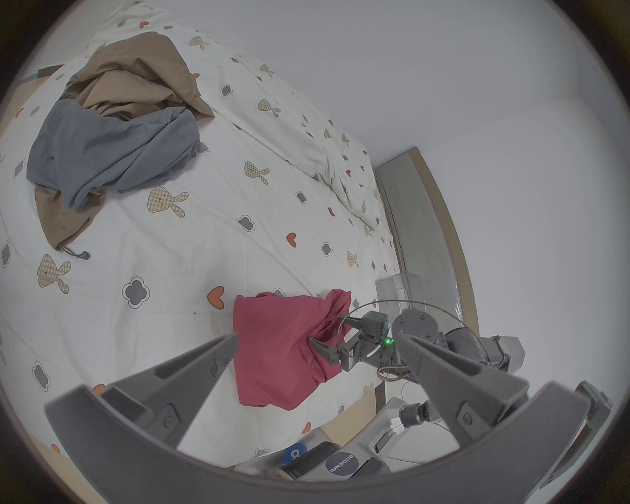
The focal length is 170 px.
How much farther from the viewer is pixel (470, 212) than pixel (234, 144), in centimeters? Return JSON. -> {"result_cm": 50.4}
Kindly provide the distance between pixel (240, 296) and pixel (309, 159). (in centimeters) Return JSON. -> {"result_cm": 53.1}
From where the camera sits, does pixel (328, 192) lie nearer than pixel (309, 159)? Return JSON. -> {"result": false}
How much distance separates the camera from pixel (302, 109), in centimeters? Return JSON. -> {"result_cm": 66.5}
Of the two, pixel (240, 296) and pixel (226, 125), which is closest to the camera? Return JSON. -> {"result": "pixel (240, 296)"}
